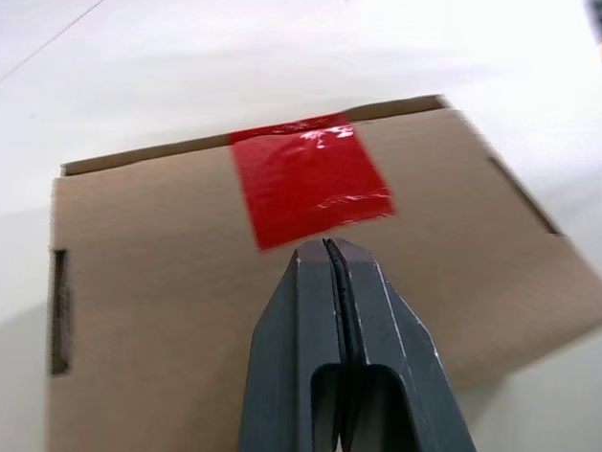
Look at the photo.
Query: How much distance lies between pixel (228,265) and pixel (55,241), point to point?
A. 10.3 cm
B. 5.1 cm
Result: B
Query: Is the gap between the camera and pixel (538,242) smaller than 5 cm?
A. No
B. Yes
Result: A
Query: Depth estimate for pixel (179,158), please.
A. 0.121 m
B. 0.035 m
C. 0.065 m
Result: A
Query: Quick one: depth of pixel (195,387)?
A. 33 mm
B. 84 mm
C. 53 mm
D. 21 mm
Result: B
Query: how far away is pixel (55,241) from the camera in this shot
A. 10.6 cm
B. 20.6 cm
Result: A
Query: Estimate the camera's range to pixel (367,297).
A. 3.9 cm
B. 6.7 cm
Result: B
